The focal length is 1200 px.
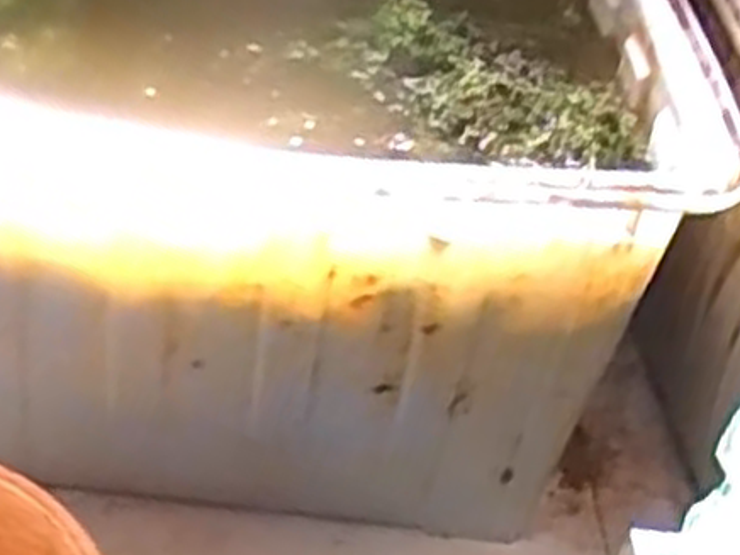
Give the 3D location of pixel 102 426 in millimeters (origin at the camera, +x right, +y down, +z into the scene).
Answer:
(-235, 131, 1028)

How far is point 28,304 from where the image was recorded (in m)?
0.916

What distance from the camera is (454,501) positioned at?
1.156 metres

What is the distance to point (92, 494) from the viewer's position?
45.43 inches

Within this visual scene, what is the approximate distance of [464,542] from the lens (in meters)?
1.213

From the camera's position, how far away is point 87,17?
1.144 m

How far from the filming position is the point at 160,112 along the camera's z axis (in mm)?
1055

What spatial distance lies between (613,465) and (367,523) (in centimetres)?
32.9

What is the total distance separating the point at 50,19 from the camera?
44.42 inches

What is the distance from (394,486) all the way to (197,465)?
0.601 feet

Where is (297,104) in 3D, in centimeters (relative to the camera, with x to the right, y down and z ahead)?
(-6.6, -15.2, 106.8)

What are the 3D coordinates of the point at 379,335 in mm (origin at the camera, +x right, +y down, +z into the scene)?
(5, 46, 950)

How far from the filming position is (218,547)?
1.158m

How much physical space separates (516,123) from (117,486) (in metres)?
0.502

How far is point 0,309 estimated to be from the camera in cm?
93.1

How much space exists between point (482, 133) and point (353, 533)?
0.421m

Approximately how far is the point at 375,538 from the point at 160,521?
0.705 feet

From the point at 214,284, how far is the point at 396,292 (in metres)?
0.139
